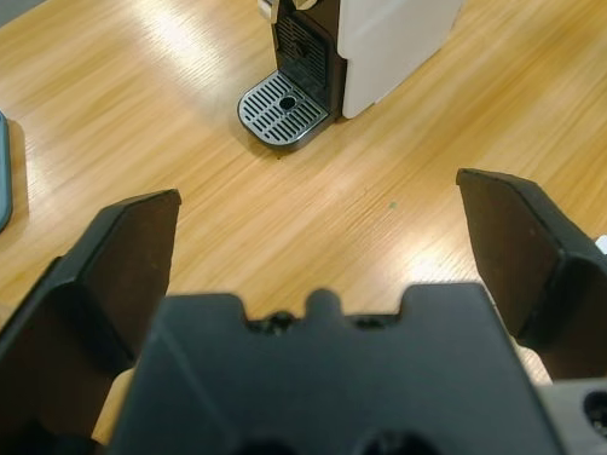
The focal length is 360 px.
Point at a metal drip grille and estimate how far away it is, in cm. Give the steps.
Location: (277, 111)
Endpoints: (256, 135), (301, 90)
Span in pixels = √((301 − 256)² + (135 − 90)²) = 64 px
Real span ≈ 7.3 cm
Distance = focal length × real span / span in pixels = 360 × 7.3 / 64 = 41.1 cm
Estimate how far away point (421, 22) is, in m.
0.358
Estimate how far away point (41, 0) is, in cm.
151.4
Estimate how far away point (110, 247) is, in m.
0.084
